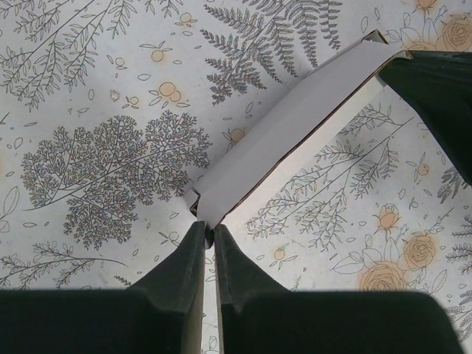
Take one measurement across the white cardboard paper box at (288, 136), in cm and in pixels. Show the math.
Actual span ≈ 12.4 cm
Endpoints: (203, 219), (386, 42)
Span in pixels = √((386 - 203)² + (219 - 42)²) = 255 px
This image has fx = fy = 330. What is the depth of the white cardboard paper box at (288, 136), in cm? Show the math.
Depth = focal length × actual span / span in pixels = 330 × 12.4 / 255 = 16.0 cm
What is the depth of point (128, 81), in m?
0.23
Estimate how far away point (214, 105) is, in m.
0.24
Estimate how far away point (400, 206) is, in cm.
25.8
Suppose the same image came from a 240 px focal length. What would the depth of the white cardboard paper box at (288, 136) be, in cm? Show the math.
Depth = focal length × actual span / span in pixels = 240 × 12.4 / 255 = 11.7 cm
